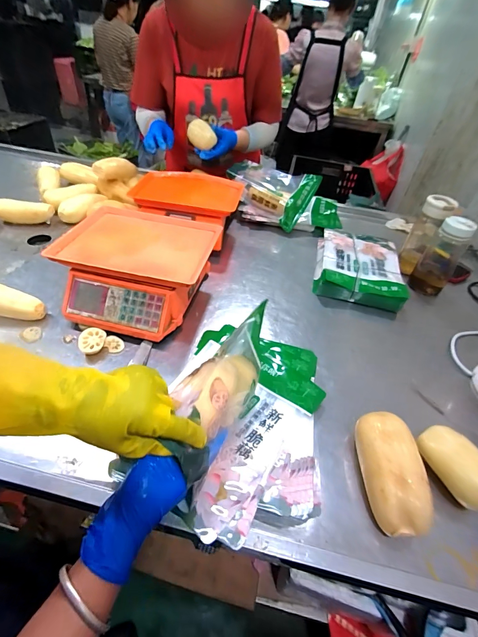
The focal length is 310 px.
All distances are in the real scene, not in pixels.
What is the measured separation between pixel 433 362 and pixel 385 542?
36.7 cm

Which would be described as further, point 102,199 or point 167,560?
point 102,199

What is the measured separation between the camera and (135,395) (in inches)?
11.48

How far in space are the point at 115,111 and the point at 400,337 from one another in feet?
8.006

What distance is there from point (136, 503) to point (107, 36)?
8.538 ft

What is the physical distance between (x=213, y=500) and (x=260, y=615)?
29.69 inches

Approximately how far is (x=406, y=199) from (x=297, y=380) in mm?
1388

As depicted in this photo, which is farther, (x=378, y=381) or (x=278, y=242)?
(x=278, y=242)

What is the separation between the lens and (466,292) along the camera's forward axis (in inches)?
31.93

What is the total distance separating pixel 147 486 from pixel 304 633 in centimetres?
86.6

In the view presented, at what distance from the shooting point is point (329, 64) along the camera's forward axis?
6.298ft

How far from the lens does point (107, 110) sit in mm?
2253

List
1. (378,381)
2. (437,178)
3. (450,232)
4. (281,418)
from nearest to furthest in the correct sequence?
(281,418) < (378,381) < (450,232) < (437,178)

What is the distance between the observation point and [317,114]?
2071mm

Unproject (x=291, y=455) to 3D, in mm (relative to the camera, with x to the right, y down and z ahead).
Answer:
(77, 200, 459)

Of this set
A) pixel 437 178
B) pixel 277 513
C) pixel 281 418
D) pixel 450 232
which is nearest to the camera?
pixel 277 513

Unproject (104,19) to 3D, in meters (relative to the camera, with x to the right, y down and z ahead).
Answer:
(-0.809, -1.796, 1.889)

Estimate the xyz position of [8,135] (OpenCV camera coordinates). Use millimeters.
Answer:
(-1434, -1140, 1954)

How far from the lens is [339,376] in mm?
596

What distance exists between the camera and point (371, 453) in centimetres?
43.8

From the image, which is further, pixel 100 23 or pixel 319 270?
pixel 100 23

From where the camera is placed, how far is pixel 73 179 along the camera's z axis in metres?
1.029

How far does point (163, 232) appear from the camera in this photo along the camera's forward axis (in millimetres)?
692
